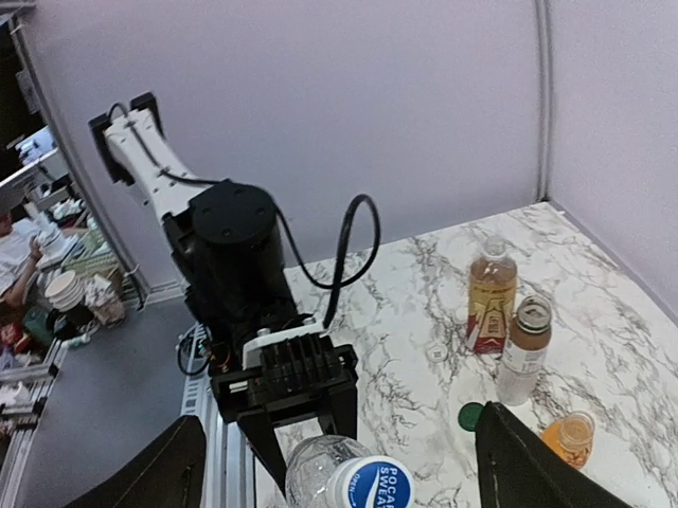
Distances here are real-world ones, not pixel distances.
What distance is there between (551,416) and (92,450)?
0.72 m

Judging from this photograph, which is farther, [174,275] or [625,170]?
[174,275]

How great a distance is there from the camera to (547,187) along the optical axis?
809 mm

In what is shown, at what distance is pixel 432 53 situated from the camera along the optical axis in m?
0.62

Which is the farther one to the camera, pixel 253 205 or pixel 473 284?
pixel 473 284

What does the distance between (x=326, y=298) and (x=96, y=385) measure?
0.50 m

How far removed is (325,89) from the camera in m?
0.64

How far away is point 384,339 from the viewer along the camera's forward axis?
22.56 inches

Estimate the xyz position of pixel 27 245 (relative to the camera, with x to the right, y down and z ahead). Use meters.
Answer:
(-1.558, -0.033, 1.434)

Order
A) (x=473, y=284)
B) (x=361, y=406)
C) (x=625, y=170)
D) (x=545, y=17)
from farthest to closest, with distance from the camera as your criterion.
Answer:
1. (x=545, y=17)
2. (x=625, y=170)
3. (x=361, y=406)
4. (x=473, y=284)

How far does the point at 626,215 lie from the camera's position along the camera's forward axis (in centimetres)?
54.2

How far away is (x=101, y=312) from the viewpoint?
697 millimetres

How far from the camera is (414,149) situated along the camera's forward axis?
73.1 cm

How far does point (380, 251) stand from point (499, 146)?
0.37 m

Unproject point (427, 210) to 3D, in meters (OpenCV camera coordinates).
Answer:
(0.224, -0.095, 0.816)

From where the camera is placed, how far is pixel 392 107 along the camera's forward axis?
67.6 centimetres

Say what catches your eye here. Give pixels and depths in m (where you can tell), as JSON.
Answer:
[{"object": "dark green cap", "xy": [471, 415]}, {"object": "white cap", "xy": [435, 352], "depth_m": 0.526}, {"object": "short uncapped bottle", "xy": [522, 354], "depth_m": 0.358}, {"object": "amber tea bottle", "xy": [489, 296], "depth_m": 0.437}, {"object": "marble table", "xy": [423, 307], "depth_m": 0.607}, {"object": "uncapped orange juice bottle", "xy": [567, 437], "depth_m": 0.276}]

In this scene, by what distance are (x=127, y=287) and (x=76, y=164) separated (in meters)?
0.36
